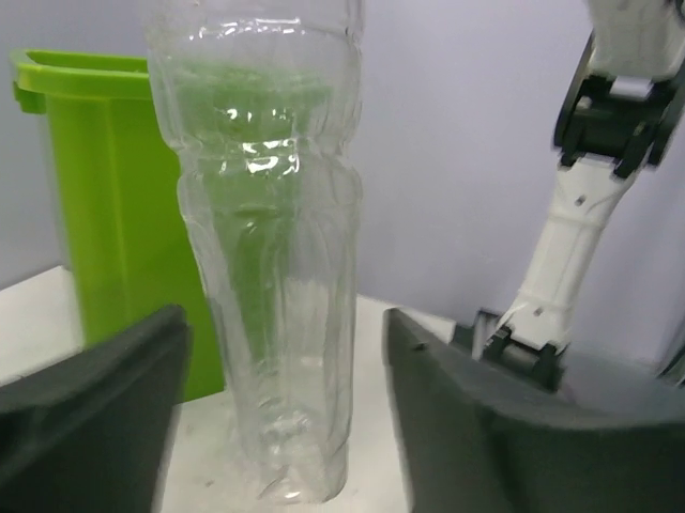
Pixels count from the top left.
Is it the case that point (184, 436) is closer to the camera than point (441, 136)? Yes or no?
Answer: Yes.
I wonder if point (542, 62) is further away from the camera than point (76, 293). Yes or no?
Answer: Yes.
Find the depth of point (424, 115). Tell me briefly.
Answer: Close to 79.1 centimetres.
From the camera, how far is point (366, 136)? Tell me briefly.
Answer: Roughly 83.3 centimetres from the viewpoint.
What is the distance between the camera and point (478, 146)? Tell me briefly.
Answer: It's about 78.2 centimetres away.
